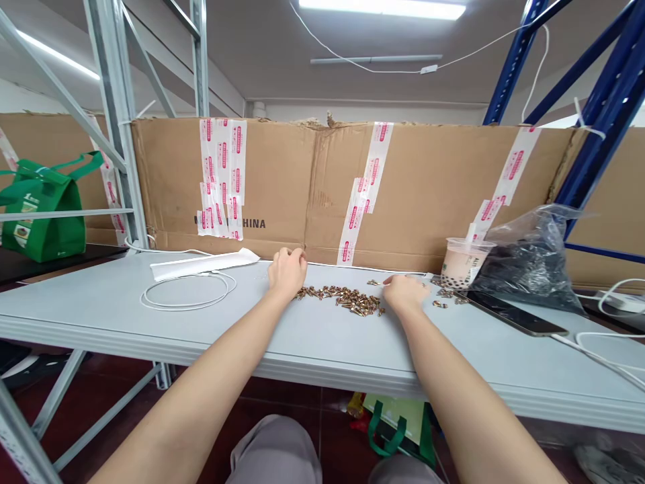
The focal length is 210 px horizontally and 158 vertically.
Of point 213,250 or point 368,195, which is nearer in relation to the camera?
point 368,195

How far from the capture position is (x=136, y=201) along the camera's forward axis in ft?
1.86

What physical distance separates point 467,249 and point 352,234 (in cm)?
27.6

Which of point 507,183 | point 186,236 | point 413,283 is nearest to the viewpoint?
point 413,283

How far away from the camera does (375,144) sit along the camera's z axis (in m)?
0.53

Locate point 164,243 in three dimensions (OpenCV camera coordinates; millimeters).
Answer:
(-521, 5, 637)

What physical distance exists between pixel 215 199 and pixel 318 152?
333mm

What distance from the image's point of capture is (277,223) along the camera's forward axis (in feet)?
1.98

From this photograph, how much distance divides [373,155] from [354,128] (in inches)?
3.76

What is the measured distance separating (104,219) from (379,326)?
2.891 feet

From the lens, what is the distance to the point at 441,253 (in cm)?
62.2

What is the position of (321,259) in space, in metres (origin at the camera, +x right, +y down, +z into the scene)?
(-0.007, 0.070, 0.632)

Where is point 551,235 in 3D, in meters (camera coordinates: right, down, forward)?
(0.488, -0.018, 0.510)

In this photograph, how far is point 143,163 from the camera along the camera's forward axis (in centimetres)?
54.2

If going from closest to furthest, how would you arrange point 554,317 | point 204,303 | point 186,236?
point 204,303, point 554,317, point 186,236

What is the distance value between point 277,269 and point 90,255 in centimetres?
62.2

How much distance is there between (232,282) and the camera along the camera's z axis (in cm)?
44.4

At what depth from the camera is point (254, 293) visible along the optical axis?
0.41m

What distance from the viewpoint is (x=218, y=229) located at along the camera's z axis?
610 millimetres

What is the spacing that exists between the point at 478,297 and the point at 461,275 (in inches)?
4.11

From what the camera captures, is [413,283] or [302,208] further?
[302,208]

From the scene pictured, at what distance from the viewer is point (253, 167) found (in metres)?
0.55

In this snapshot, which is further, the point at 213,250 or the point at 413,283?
the point at 213,250
